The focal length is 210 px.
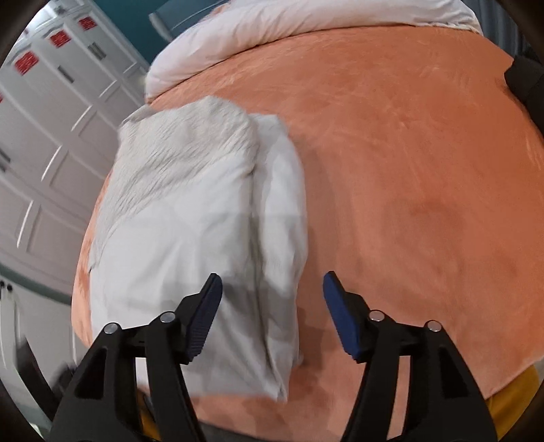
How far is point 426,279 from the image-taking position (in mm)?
153

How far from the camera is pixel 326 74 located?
1.147ft

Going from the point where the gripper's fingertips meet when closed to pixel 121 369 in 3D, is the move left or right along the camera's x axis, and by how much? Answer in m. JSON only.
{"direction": "left", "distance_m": 0.056}

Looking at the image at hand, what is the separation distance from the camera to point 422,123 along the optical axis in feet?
0.714

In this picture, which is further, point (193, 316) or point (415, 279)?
point (415, 279)

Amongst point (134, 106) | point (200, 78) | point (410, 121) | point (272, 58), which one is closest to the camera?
point (410, 121)

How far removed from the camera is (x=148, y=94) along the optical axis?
2.728ft

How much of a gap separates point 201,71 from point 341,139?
0.866 m

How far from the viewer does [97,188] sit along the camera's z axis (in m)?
1.048

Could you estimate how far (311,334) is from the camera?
0.584ft

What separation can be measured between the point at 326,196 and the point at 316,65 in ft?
1.212

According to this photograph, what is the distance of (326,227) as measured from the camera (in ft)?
0.711

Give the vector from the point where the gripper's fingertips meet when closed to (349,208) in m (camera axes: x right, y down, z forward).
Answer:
(0.082, -0.051, 0.086)

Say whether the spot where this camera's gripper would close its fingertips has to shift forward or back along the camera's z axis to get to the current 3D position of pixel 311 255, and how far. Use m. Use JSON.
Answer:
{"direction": "forward", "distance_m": 0.082}

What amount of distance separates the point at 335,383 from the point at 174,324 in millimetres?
166

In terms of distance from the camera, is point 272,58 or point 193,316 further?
point 272,58

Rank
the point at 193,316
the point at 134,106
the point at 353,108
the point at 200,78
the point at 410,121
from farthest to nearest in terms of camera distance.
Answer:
the point at 134,106, the point at 200,78, the point at 353,108, the point at 410,121, the point at 193,316

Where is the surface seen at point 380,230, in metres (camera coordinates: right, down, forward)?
(0.109, 0.008, 0.191)

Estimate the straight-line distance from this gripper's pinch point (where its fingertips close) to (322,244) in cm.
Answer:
9.8

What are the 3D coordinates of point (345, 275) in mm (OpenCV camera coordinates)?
(71, 51, 189)

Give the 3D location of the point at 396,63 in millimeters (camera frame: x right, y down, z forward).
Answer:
(274, -348, 298)

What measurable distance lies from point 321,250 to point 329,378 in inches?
5.16

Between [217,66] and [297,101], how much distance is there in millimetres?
633

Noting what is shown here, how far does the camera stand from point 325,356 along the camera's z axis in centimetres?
16.4

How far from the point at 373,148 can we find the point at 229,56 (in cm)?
82.6

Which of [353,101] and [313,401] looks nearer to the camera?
[313,401]

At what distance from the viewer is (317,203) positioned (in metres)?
0.232
